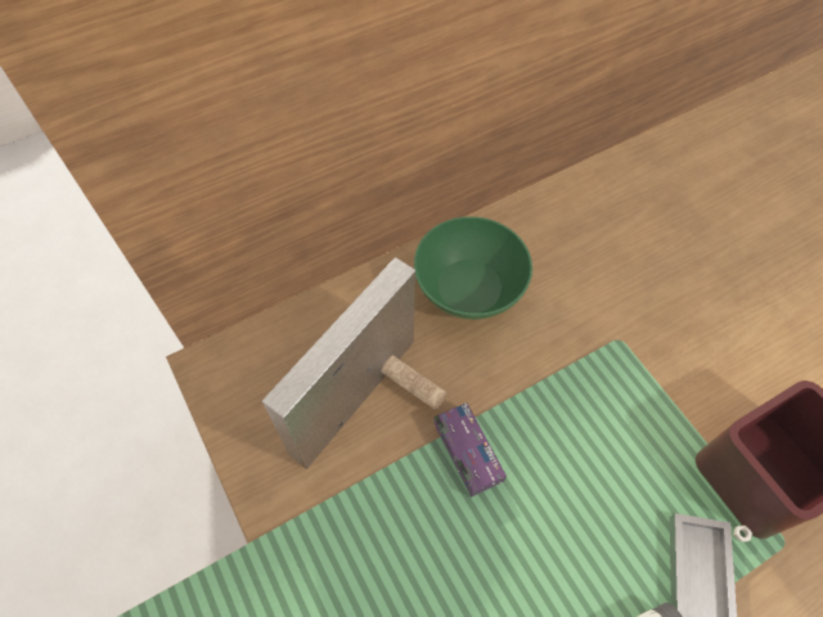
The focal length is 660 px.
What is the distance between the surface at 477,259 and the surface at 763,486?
369 mm.

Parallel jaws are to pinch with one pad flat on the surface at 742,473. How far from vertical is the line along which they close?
90°.

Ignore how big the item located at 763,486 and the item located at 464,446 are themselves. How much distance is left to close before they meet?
191 mm.

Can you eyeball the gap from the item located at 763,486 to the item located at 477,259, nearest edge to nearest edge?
228 mm.

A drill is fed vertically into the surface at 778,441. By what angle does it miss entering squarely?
0°.

